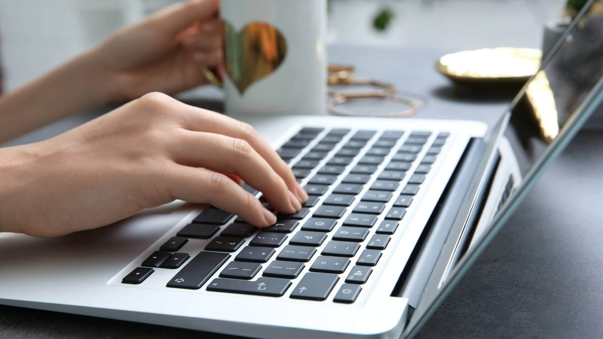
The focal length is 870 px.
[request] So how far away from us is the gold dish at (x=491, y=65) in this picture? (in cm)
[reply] 81.5 cm or so.
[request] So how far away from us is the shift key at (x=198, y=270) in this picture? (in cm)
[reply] 39.8 cm or so.
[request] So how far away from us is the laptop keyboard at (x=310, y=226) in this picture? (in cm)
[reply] 43.9 cm or so.
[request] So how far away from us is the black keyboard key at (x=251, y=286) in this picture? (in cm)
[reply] 38.3 cm or so.
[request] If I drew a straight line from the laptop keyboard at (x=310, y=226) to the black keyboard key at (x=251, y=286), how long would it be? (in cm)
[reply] Looks like 6.7 cm.
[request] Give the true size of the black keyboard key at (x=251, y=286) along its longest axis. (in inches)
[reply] Estimated 1.4 in.
